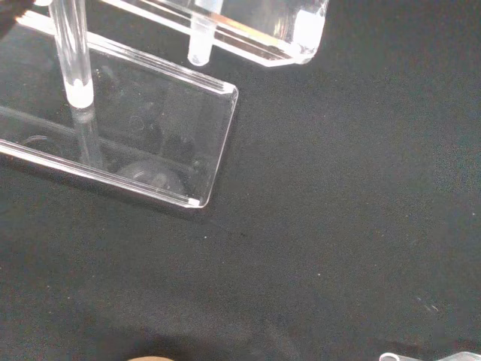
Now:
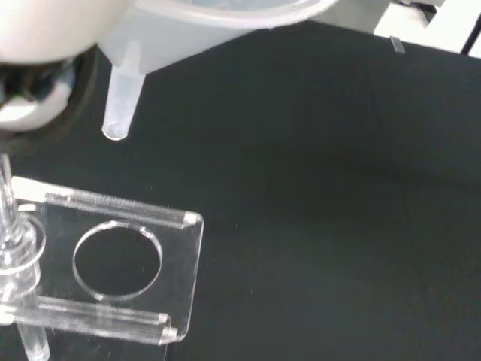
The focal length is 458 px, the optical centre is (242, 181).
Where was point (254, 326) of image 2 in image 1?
[332, 121]
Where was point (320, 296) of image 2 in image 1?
[416, 104]
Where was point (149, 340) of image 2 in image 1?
[253, 59]
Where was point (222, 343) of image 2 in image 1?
[292, 132]
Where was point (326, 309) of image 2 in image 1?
[420, 119]
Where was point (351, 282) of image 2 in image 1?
[456, 95]
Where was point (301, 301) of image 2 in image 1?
[393, 104]
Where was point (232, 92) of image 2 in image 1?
out of view
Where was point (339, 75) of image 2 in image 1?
out of view
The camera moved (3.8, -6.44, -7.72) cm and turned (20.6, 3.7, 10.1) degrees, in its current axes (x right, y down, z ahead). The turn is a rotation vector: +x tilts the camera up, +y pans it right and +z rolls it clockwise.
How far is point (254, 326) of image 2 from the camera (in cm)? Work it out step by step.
Same point in image 1: (332, 121)
Lens distortion: small
With the camera's turn undone = (332, 121) rotated by (-20.6, -3.7, -10.1) degrees = (305, 274)
Disparity in y = 274 - 326 = -52 px
Pixels from centre = 274 - 181 = 93 px
Depth = (focal length · move down - pixels from centre · move ahead) / disparity = (458 · (-6.44) - 93 · (-7.72)) / (-52) = (-2949.52 - (-717.96)) / (-52) = -2231.56 / (-52) = 42.9 cm
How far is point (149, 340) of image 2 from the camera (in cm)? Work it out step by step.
Same point in image 1: (253, 59)
Lens distortion: small
With the camera's turn undone = (253, 59) rotated by (-20.6, -3.7, -10.1) degrees = (217, 228)
Disparity in y = 228 - 340 = -112 px
Pixels from centre = 228 - 181 = 47 px
Depth = (focal length · move down - pixels from centre · move ahead) / disparity = (458 · (-6.44) - 47 · (-7.72)) / (-112) = (-2949.52 - (-362.84)) / (-112) = -2586.68 / (-112) = 23.1 cm
